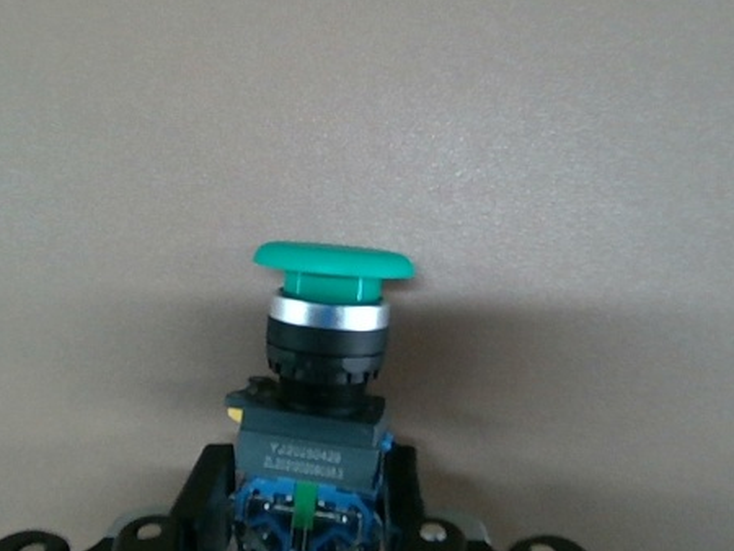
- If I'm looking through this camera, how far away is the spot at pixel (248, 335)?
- 17.4 cm
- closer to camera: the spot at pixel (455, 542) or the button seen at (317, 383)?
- The spot at pixel (455, 542)
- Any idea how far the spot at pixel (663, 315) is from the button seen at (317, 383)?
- 8.9 cm
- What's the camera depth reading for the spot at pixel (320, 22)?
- 17.1 cm
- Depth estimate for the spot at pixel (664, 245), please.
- 16.1 cm
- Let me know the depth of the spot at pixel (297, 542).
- 14.7 cm
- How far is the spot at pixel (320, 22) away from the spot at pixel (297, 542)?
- 13.3 cm
